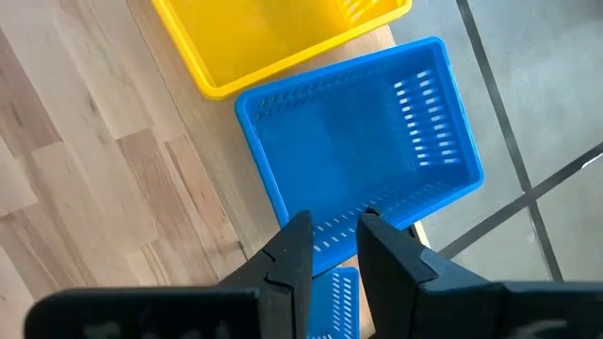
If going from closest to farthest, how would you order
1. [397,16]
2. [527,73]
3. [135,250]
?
[397,16], [135,250], [527,73]

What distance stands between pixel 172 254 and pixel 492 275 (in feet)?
5.472

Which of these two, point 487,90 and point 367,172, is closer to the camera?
point 367,172

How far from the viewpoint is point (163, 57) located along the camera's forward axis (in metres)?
0.215

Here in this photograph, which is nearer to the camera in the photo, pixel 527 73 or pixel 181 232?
pixel 181 232

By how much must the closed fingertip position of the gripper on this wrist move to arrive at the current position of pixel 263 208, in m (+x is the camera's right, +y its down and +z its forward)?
(-0.043, 0.011, 0.126)

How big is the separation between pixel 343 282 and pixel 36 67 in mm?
412

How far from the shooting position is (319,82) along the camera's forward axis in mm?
193

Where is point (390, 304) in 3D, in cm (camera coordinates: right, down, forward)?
(2.1, 3.3, 7.4)

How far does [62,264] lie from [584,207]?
2.383 meters

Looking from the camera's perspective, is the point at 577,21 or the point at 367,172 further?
the point at 577,21

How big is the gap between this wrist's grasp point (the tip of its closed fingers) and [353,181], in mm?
152

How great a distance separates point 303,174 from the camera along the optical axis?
246 mm

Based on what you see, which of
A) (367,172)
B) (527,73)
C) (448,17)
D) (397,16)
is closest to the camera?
(397,16)

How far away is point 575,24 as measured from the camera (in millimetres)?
1753

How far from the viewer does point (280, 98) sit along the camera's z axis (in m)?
0.196

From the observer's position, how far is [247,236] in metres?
0.231

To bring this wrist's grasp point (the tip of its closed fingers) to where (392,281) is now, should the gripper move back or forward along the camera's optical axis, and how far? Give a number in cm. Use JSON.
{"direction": "back", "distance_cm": 3.6}

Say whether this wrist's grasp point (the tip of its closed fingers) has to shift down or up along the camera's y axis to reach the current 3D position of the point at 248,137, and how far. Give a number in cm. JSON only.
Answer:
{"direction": "up", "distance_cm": 3.7}

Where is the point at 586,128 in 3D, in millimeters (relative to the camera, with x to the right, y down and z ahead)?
(1652, -248, 1780)

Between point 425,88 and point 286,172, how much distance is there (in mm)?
123

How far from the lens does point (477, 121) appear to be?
1.505 m

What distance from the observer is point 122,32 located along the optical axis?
0.334 metres

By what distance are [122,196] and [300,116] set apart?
227mm

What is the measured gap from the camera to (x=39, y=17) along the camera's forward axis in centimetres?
30.9

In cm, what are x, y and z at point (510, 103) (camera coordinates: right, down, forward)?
(106.6, -35.3, 157.9)

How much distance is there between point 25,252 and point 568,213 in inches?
89.79
